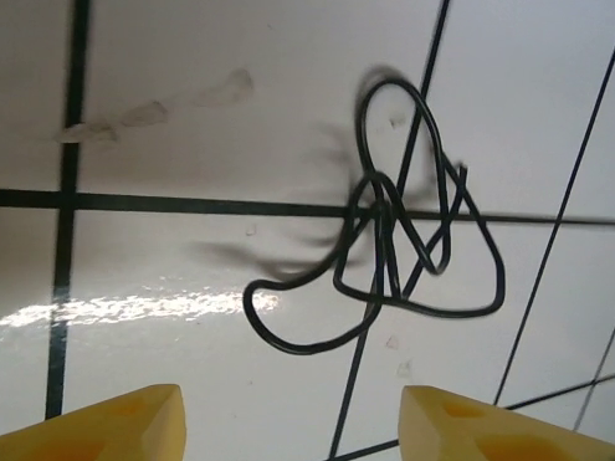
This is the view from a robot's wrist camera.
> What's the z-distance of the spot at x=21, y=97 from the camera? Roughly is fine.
10 centimeters
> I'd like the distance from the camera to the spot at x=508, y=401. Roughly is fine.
25 centimeters
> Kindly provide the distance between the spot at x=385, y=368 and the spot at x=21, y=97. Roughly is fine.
15 centimeters
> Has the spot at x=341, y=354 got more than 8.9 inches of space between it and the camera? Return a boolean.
False
